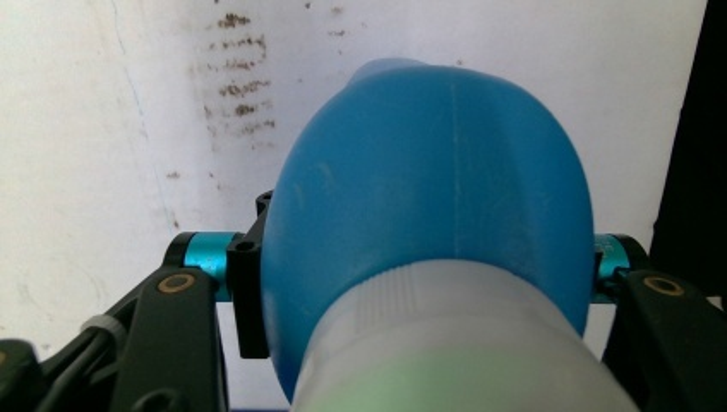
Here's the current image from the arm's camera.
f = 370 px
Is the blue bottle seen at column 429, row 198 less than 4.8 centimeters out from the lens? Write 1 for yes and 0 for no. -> 0
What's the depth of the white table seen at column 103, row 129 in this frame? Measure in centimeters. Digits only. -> 21.6
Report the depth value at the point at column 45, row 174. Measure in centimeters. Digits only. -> 22.6
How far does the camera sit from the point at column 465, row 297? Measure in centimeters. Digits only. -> 6.2
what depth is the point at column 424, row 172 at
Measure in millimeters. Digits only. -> 77
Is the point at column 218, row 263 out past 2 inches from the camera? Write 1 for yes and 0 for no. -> 1
